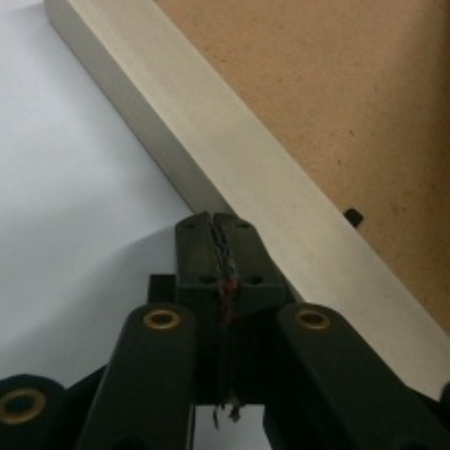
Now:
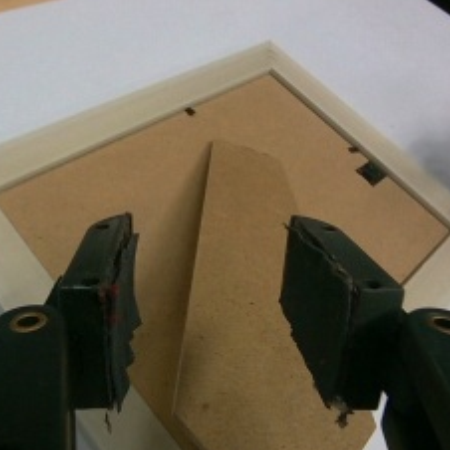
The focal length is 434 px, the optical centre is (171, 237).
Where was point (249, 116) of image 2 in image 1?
out of view
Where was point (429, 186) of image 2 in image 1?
out of view
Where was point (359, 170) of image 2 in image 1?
out of view
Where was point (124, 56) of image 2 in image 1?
out of view
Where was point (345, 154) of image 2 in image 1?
out of view
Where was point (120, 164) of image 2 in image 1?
out of view
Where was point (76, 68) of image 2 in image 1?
out of view
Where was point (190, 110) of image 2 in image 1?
out of view
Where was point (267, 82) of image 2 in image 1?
out of view
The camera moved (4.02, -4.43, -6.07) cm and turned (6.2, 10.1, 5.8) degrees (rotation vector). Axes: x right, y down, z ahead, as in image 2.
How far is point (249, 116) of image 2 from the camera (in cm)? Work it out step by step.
Match in image 1: out of view, so can't triangulate
Estimated depth ≈ 26.7 cm
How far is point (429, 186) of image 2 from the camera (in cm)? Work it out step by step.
Match in image 1: out of view, so can't triangulate
Estimated depth ≈ 26.4 cm
